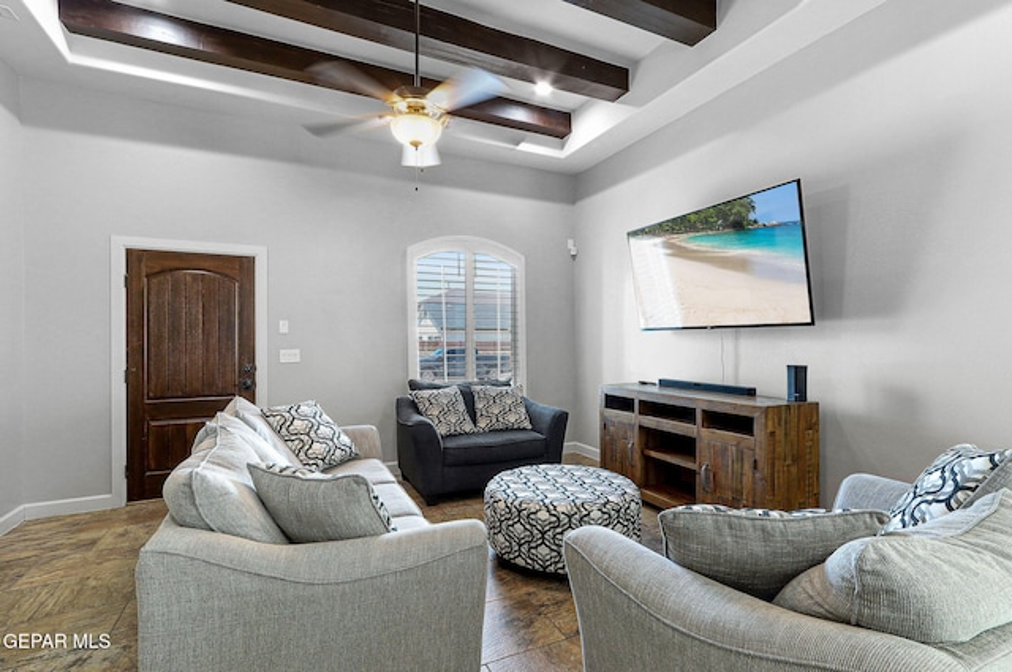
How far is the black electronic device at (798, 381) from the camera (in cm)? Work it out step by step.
Edges: (797, 364), (797, 402)
True size ≈ 23.4 cm
Size in the image = 402 - 364 = 38 px
Focal length ≈ 500 px
Depth = focal length × true size / size in the image = 500 × 23.4 / 38 = 307.9 cm
